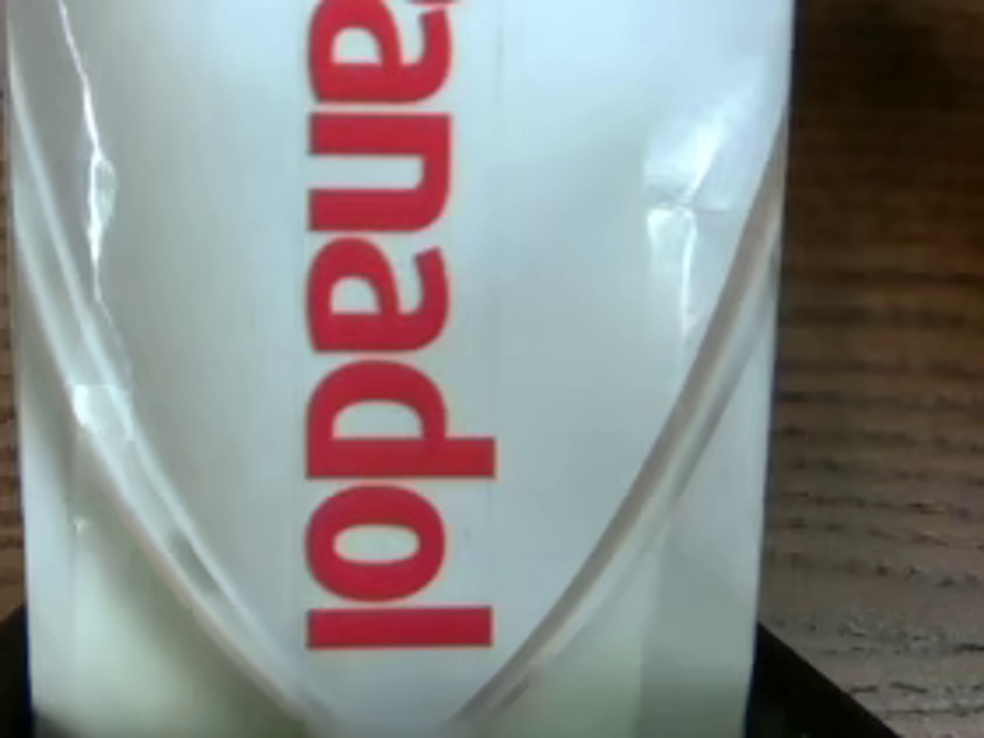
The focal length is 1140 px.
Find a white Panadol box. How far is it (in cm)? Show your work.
Location: (397, 8)
Opposite edges: (19, 321), (772, 321)
Size in the image = 772 - 19 = 753 px
Physical size: about 4.7 cm
Distance = focal length * physical size / size in the image = 1140 * 4.7 / 753 = 7.1 cm
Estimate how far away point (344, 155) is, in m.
0.068
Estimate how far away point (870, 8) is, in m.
0.100
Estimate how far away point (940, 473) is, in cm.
10.3
